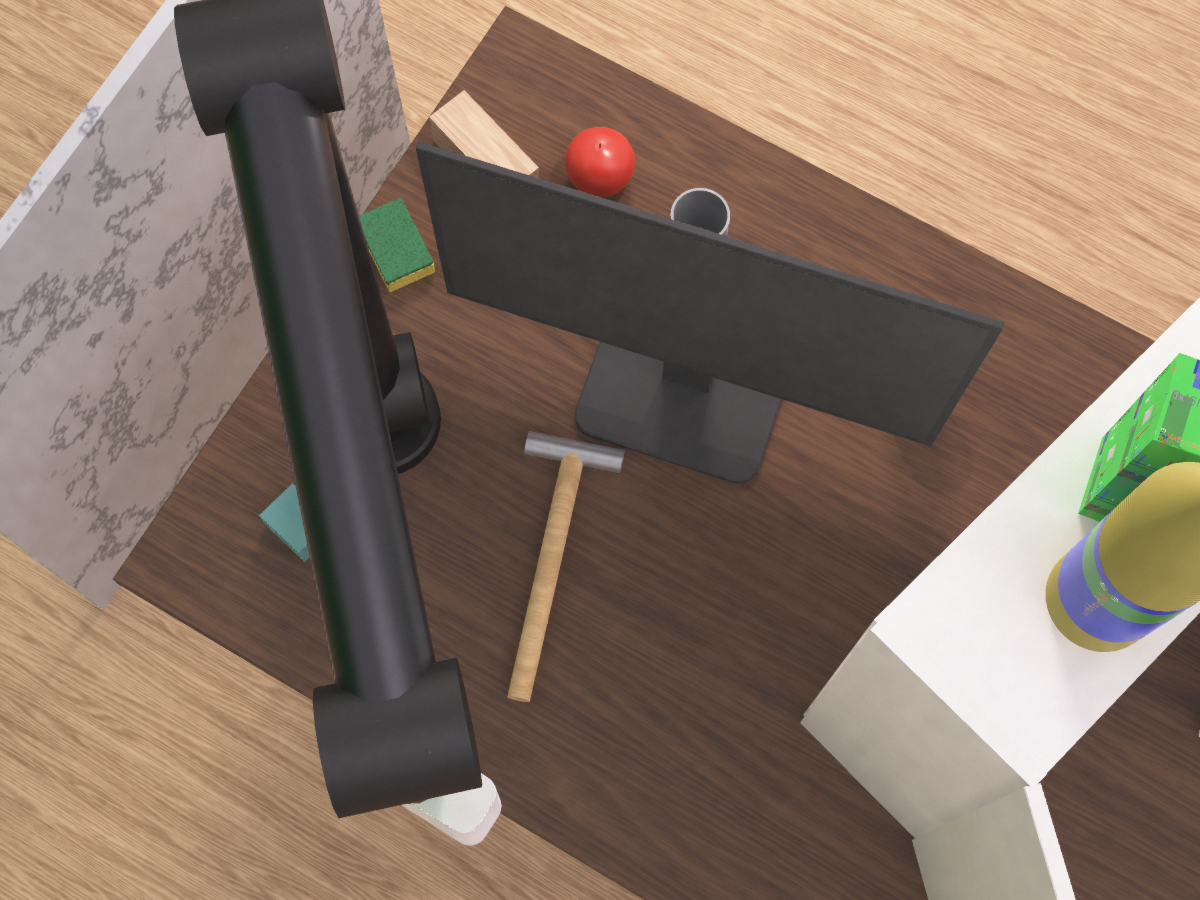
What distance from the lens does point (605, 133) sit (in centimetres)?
199.0

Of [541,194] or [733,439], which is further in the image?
[733,439]

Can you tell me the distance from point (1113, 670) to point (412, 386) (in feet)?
2.584

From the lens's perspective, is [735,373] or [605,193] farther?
[605,193]

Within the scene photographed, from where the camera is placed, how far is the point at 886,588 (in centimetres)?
190.0

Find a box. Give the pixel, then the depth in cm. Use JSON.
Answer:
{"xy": [1147, 438], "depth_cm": 123.3}

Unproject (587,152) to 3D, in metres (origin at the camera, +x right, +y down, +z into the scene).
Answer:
(-0.014, -0.344, 1.980)

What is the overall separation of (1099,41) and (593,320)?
140.5cm

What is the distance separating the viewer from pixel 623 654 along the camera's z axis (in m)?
1.878

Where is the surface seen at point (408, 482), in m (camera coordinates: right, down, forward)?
(-0.217, 0.037, 1.937)

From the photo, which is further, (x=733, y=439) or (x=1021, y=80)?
(x=1021, y=80)

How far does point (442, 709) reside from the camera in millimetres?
1270

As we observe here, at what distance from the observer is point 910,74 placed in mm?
2812

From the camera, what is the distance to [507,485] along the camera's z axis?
1.936m

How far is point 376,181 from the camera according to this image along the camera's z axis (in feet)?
8.760

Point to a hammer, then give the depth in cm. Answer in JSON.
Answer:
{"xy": [553, 544], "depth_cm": 188.9}

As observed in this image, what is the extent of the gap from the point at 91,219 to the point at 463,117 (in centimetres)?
44.0

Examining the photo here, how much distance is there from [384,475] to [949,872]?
29.00 inches

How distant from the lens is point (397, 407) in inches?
71.23
